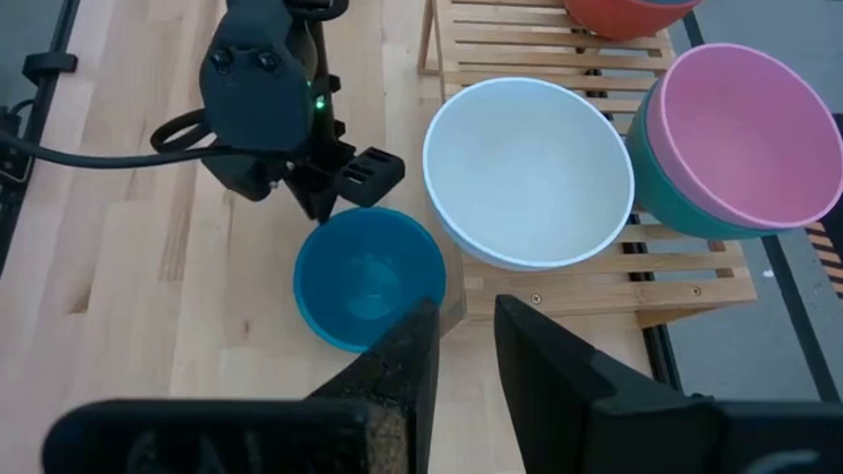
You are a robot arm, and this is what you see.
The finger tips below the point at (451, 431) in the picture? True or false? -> False.
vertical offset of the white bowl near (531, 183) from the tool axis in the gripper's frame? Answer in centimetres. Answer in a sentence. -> The up/down offset of the white bowl near (531, 183) from the tool axis, in the gripper's own frame, is 2.4 cm down.
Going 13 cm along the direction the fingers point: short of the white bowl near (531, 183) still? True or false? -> true
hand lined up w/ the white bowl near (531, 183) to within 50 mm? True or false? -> false
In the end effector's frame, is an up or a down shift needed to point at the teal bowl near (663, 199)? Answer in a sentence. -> For pointing at the teal bowl near (663, 199), the required vertical shift in the gripper frame is down.
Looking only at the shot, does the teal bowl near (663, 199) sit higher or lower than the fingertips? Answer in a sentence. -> In the shot, the teal bowl near (663, 199) appears higher than the fingertips.
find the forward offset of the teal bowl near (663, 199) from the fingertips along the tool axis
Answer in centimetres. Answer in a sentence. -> The forward offset of the teal bowl near (663, 199) from the gripper's fingertips along the tool axis is 20.9 cm.
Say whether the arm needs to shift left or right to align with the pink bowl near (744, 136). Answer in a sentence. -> To bring the tool in line with the pink bowl near (744, 136), nudge it right.
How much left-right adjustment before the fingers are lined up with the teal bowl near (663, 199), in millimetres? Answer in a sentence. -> In the left-right direction, the teal bowl near (663, 199) is displaced from the claw by 164 mm to the right.
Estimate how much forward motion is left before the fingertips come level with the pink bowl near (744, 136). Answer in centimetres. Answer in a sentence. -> The forward distance from the fingertips along the gripper's axis to the pink bowl near (744, 136) is 26.3 cm.
